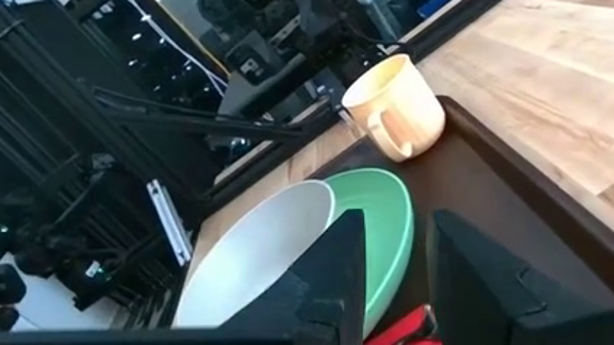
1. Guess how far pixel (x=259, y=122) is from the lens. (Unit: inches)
Depth: 31.4 in.
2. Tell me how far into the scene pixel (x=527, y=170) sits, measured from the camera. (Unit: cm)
It's roughly 33.9 cm from the lens.
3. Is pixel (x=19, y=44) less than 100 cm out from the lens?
Yes
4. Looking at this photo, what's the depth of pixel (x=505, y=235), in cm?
33.1 cm.
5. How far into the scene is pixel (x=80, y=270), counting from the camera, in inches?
It's about 34.3 in away.
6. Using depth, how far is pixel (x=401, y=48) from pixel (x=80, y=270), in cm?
About 68.1 cm, straight-line.
